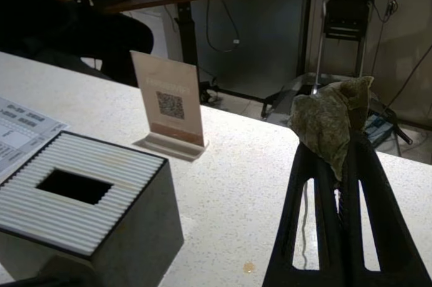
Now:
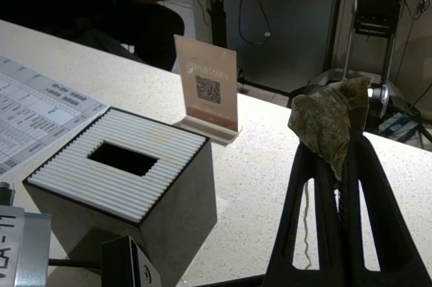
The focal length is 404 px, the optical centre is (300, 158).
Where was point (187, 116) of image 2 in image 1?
[151, 133]
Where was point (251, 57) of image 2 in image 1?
[222, 65]
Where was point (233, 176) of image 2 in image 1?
[200, 194]
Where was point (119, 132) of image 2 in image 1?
[71, 157]
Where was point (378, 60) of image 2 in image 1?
[350, 63]
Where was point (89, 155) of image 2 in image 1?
[38, 184]
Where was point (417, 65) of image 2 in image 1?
[390, 67]
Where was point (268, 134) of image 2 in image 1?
[236, 147]
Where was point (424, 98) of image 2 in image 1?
[398, 99]
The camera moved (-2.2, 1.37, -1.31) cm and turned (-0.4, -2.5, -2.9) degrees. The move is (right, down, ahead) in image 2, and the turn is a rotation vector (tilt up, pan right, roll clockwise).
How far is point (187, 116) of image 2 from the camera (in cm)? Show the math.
Match in image 1: (151, 133)
Lens distortion: small
Without the rotation = (151, 133) rotated by (0.4, 2.5, 2.9) degrees = (172, 124)
Parallax in x = 172 − 187 = -15 px
Pixels from centre = 172 − 300 = -128 px
Depth = (focal length × move right − pixels from centre × move ahead) ÷ parallax = (404 × (-2.2) − (-128) × (-1.31)) ÷ (-15) = (-888.8 − 167.68) ÷ (-15) = -1056.48 ÷ (-15) = 70.4 cm
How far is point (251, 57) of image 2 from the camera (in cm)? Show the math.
Match in image 1: (222, 65)
Lens distortion: small
Without the rotation = (222, 65) rotated by (0.4, 2.5, 2.9) degrees = (245, 59)
Parallax in x = 245 − 251 = -6 px, too small to triangulate
Depth by eye ≈ 189.4 cm
